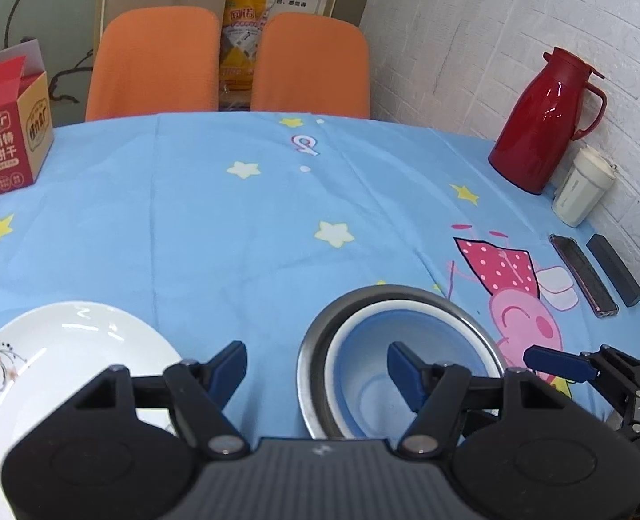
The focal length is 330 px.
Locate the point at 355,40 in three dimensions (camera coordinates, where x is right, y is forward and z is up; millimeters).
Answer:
(108, 860, 681)

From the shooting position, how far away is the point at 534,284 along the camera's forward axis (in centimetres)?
34.0

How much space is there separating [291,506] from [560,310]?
0.399 metres

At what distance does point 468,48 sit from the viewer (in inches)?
27.58

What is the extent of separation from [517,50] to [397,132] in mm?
429

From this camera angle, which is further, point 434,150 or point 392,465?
point 434,150

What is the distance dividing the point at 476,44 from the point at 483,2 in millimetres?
136

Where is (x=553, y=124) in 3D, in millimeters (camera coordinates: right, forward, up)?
(421, 453, 250)

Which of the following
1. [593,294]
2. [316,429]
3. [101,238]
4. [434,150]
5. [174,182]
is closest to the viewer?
[316,429]

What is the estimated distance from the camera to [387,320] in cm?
20.6

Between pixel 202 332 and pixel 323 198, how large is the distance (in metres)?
0.200

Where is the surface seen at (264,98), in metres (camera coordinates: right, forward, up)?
(-0.156, 0.843, 0.452)

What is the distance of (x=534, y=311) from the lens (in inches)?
12.02

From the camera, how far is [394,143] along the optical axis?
1.668 feet

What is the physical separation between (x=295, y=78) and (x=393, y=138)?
491 mm

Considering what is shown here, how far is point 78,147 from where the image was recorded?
33.1 cm

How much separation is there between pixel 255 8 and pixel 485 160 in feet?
3.360

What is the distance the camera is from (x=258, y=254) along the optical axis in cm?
27.6

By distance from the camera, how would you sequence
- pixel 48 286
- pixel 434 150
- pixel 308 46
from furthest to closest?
pixel 308 46
pixel 434 150
pixel 48 286

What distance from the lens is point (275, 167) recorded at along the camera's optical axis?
1.243ft

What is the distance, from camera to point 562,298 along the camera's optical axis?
324 millimetres

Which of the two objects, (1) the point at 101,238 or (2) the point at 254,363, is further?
(1) the point at 101,238

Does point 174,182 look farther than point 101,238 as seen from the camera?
Yes
